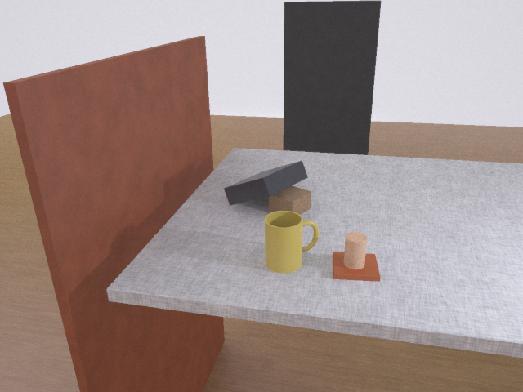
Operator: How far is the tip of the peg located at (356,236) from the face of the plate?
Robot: 2.3 inches.
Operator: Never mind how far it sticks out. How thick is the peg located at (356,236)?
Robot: 1.5 inches.
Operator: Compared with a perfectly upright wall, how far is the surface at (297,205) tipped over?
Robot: 0°.
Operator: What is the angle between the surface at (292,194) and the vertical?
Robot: 90°.
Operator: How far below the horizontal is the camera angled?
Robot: 24°.
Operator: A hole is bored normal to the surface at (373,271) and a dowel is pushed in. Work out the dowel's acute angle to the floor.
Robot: 90°.
